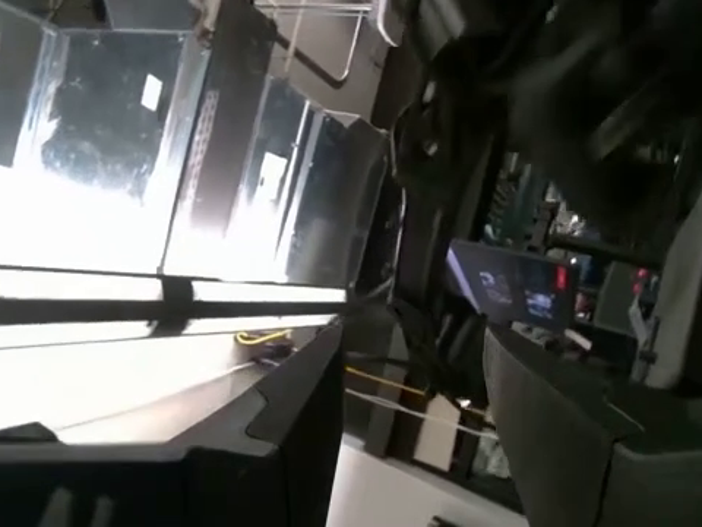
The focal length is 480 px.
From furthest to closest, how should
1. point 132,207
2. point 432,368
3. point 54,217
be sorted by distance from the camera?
point 132,207 → point 54,217 → point 432,368

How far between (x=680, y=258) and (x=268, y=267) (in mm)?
1988

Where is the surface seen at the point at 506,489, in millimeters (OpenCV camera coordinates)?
(1133, 1642, 3362)

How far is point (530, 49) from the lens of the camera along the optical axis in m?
0.23

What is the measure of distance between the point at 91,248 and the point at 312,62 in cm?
194.5

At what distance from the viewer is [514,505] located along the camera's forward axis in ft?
10.71

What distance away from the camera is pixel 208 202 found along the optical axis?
2.12 m

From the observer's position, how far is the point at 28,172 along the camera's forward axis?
136.2 cm

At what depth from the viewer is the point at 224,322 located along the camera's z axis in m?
1.84

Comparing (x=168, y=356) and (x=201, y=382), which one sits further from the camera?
(x=201, y=382)

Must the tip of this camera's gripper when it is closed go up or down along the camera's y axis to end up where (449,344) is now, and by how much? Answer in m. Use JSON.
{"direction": "down", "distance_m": 0.060}

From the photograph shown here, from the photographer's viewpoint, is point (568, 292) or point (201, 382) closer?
point (568, 292)

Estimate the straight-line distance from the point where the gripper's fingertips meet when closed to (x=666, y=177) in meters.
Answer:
0.13

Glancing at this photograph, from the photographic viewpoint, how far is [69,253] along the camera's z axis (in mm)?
1552

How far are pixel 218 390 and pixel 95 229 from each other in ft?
5.55

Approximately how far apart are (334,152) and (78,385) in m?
1.79

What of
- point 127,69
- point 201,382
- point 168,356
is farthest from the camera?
point 201,382

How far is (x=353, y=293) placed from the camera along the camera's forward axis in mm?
2697

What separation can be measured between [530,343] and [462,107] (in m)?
0.21

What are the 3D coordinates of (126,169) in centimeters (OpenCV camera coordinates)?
(-77.9, -32.8, 168.5)

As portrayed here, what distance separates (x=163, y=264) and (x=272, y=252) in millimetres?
743

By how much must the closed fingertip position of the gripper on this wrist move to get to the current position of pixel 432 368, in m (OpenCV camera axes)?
(0.060, 0.080, 0.333)

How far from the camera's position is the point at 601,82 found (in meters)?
0.17

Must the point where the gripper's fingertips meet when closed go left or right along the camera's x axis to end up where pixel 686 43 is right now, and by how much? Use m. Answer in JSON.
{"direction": "right", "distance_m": 0.098}

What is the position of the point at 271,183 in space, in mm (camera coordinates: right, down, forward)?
(-408, -412, 2474)

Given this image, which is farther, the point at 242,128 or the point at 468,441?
the point at 468,441

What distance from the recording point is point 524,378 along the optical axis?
8.1 cm
